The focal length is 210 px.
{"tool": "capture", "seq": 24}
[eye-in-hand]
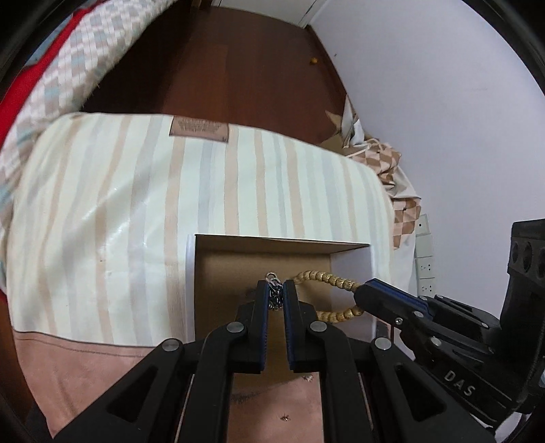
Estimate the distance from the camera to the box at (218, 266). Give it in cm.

about 20.5 cm

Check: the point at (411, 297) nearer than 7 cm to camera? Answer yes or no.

no

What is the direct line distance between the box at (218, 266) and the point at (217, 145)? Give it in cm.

about 14.1 cm

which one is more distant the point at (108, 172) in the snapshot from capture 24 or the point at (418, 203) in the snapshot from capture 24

the point at (418, 203) in the snapshot from capture 24

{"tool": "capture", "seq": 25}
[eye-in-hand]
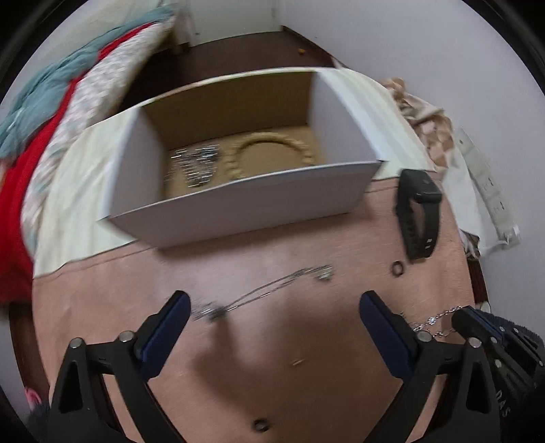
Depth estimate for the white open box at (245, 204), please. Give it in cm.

about 12.7 cm

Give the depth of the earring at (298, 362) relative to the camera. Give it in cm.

about 13.2 cm

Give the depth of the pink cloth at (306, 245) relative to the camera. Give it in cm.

about 16.5 cm

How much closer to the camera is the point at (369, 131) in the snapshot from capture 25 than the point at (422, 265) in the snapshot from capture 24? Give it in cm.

48.8 cm

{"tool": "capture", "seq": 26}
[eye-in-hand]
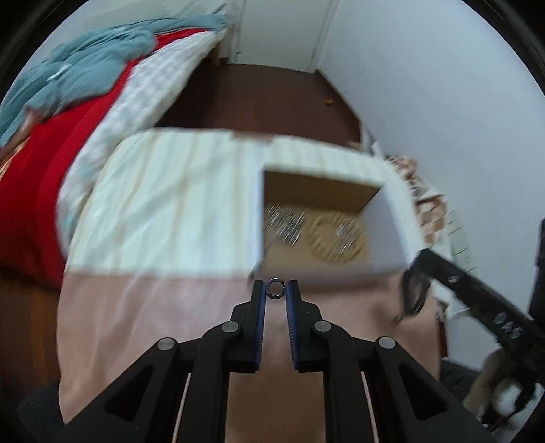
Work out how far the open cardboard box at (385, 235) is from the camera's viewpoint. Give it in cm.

about 25.5 cm

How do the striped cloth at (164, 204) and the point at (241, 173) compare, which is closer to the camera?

the striped cloth at (164, 204)

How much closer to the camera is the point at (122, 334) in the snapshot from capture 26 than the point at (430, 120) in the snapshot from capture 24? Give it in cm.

43.4 cm

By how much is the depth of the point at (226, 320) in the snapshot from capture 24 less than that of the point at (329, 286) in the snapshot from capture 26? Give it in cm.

4.8 cm

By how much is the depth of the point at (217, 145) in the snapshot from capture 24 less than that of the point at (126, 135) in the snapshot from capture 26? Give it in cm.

8.3 cm

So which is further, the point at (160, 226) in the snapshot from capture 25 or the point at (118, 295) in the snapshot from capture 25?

the point at (118, 295) in the snapshot from capture 25

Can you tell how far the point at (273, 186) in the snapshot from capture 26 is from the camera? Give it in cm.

about 25.6 cm

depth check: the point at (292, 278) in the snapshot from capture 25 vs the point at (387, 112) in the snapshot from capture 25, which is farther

the point at (387, 112) in the snapshot from capture 25

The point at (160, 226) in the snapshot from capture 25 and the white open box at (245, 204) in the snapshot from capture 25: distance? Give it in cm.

about 6.0 cm

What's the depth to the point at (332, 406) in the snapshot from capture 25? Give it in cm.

about 11.6 cm

